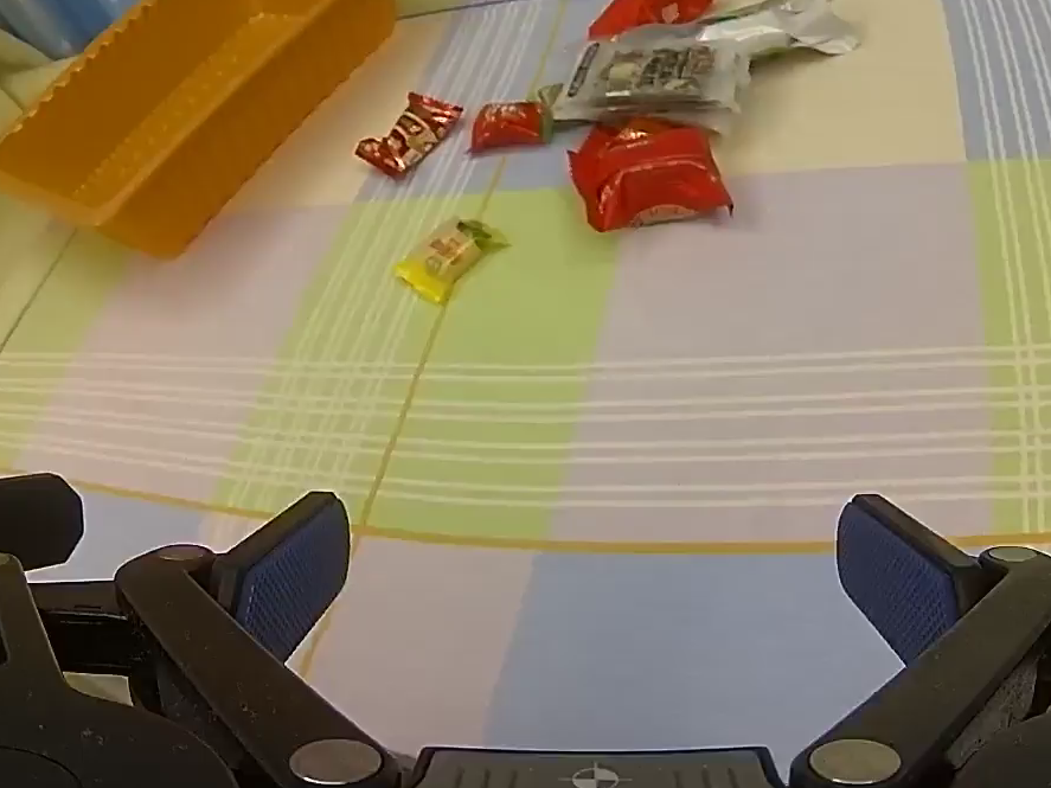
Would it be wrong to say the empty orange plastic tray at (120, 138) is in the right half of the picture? yes
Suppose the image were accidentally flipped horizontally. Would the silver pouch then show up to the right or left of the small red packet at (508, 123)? left
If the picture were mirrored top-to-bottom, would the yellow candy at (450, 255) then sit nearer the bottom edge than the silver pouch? no
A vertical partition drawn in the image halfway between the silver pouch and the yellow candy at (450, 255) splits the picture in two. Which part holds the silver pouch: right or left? right
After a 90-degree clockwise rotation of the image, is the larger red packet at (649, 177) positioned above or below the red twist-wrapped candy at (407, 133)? below
